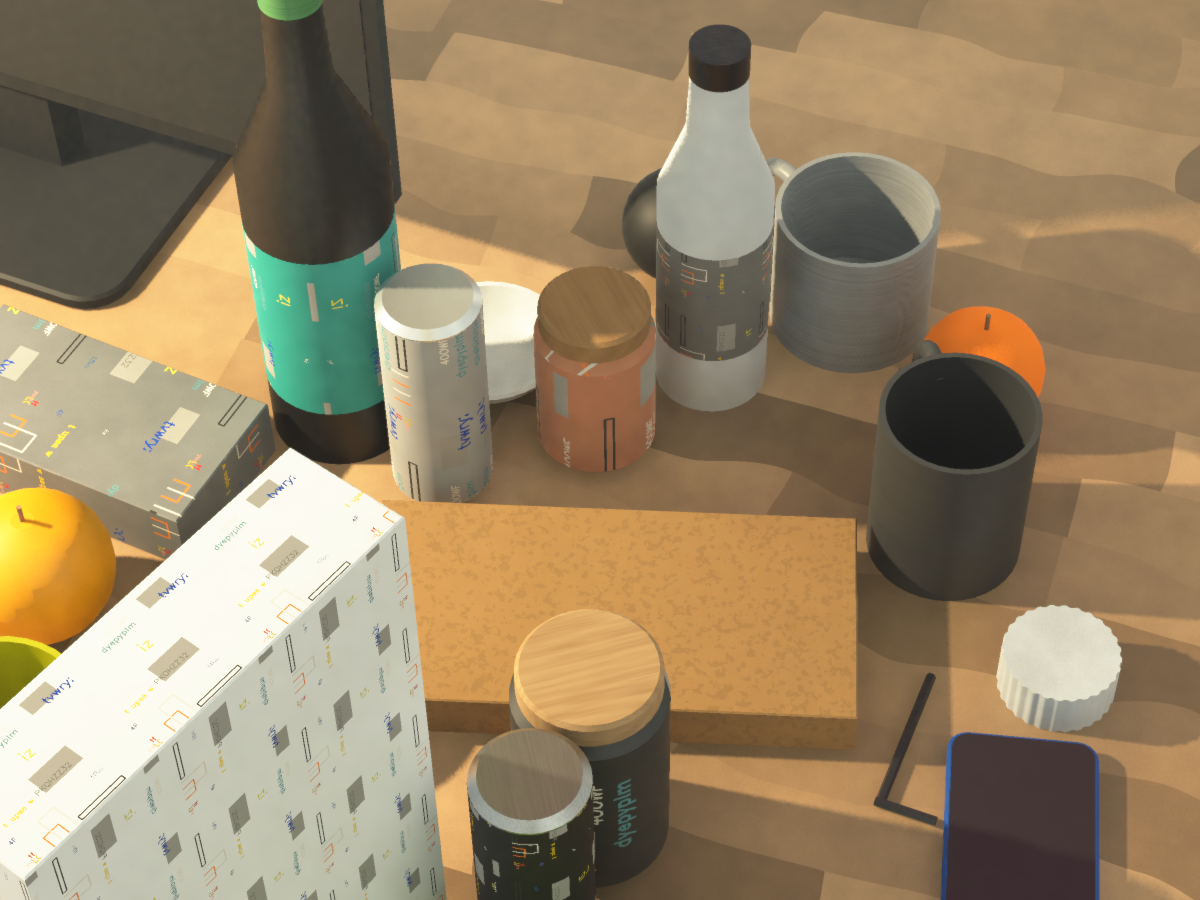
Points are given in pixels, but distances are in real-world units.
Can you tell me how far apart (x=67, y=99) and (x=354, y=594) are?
1.949 ft

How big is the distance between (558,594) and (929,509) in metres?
0.187

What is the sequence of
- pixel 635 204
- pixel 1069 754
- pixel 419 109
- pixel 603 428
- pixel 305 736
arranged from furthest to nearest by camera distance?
pixel 419 109
pixel 635 204
pixel 603 428
pixel 1069 754
pixel 305 736

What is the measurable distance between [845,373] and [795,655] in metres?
0.215

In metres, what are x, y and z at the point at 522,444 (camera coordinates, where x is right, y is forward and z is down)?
(-0.041, 1.392, -0.003)

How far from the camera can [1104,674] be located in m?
1.258

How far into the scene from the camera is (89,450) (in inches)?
52.86

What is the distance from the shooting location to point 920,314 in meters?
1.415

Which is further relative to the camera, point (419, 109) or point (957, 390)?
point (419, 109)

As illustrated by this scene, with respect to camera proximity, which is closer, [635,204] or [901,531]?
[901,531]

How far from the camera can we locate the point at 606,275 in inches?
52.48

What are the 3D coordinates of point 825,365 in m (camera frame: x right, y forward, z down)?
(0.123, 1.422, -0.046)

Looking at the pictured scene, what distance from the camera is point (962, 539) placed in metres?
1.283

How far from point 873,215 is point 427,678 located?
0.384m

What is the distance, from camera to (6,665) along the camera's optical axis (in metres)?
1.179

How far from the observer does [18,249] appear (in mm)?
1479

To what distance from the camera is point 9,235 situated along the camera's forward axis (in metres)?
1.486
